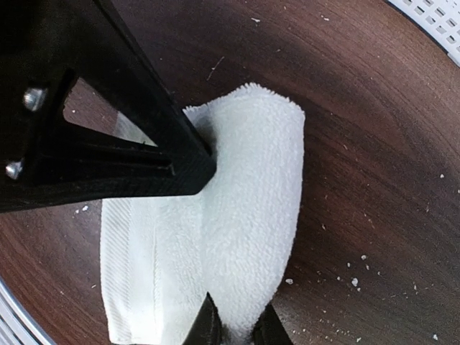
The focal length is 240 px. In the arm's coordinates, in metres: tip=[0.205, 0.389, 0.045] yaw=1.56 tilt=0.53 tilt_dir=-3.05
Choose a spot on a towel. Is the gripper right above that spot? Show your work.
Towel: at (219, 241)
Going straight down, the gripper lands at: (237, 301)
Gap right in the picture ≈ -0.004 m
Gap up in the picture ≈ 0.029 m
Picture right, in the arm's axes = (cos(yaw), sin(yaw)) = (cos(1.56), sin(1.56)) = (0.011, 1.000)
Picture up, in the arm's axes = (-sin(yaw), cos(yaw)) = (-1.000, 0.011)
Move = gap right × picture right + gap up × picture up = -0.004 × (0.011, 1.000) + 0.029 × (-1.000, 0.011) = (-0.029, -0.004) m
Target = tip + move = (0.205, 0.389) + (-0.029, -0.004) = (0.176, 0.385) m
Length of the move = √((-0.029)² + (-0.004)²) = 0.029 m
Lined up (within 0.02 m)? 0.029 ≥ 0.02, so no
